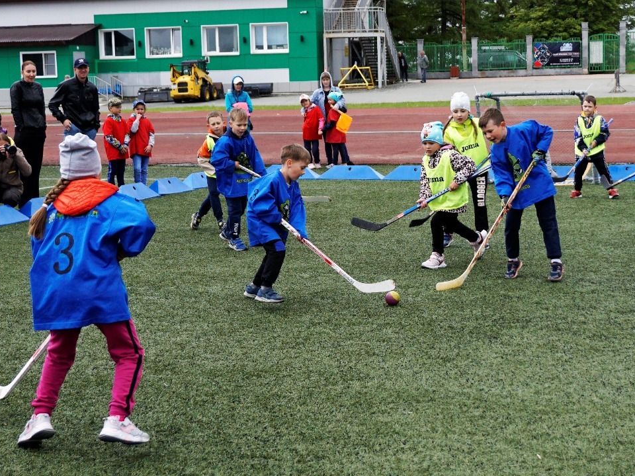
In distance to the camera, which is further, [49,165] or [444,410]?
[49,165]

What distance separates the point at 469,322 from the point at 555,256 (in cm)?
155

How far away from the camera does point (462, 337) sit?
5.86m

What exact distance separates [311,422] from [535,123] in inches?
159

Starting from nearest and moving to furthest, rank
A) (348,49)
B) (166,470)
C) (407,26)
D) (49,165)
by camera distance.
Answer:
(166,470) → (49,165) → (348,49) → (407,26)

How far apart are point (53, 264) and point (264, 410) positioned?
1443 mm

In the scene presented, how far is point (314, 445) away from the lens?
425cm

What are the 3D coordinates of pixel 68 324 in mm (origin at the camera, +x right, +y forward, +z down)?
(-1232, 4122, 431)

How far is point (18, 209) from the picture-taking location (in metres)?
12.2

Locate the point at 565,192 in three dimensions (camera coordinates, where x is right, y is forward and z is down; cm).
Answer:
(372, 1223, -68)

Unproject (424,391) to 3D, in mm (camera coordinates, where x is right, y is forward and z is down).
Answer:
(641, 4908, 918)

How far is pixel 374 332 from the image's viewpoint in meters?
6.07

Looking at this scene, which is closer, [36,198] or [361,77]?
[36,198]

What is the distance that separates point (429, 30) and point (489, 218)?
45.8 metres

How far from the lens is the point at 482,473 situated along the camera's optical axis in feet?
12.6

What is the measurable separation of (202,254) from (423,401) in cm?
480

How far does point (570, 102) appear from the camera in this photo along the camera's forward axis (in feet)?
84.1

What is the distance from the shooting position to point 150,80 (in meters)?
41.6

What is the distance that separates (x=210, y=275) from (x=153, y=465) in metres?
4.05

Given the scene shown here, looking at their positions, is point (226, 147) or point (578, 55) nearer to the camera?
point (226, 147)

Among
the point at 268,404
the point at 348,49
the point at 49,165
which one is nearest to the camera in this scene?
the point at 268,404

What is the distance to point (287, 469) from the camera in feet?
13.1

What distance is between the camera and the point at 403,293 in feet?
23.5
